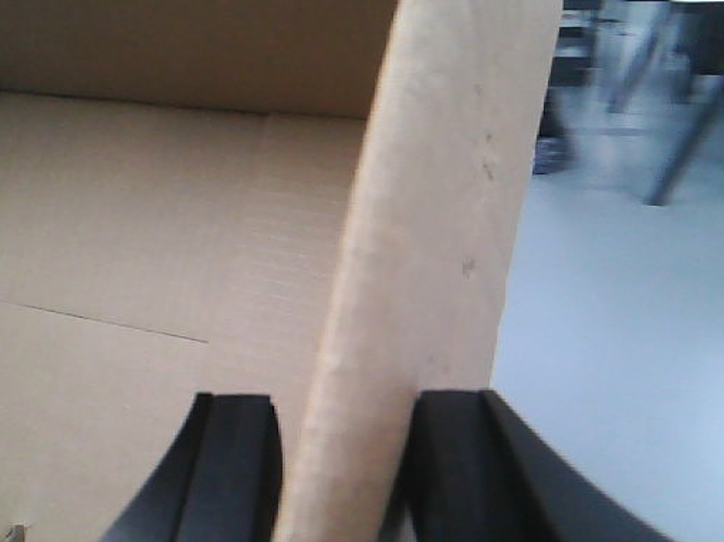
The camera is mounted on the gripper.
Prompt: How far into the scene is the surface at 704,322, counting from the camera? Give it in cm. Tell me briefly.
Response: Approximately 166.8 cm.

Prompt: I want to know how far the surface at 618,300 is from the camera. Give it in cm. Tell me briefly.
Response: 174.0 cm, roughly.

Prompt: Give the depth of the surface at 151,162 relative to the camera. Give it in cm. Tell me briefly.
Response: 38.7 cm.

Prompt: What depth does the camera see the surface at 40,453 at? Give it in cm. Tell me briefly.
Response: Around 36.3 cm.

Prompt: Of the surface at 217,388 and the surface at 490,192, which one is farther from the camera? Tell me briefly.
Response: The surface at 217,388 is the more distant one.

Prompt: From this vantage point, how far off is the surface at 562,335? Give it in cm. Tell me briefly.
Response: 167.6 cm.

